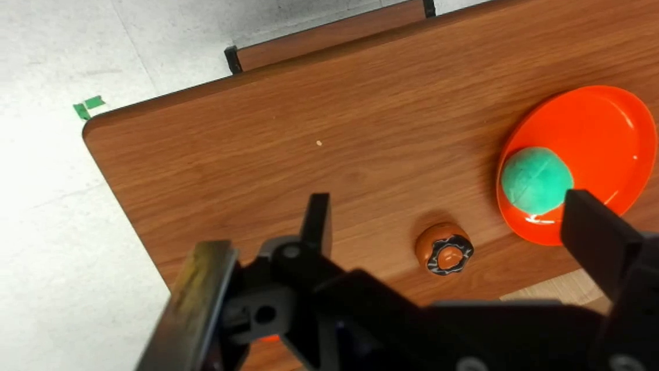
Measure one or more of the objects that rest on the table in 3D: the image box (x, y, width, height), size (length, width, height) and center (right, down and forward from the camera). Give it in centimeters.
brown toy donut: [415, 223, 59, 53], [5.7, 5.4, 2.7], [12.7, 6.9, 46.7] cm

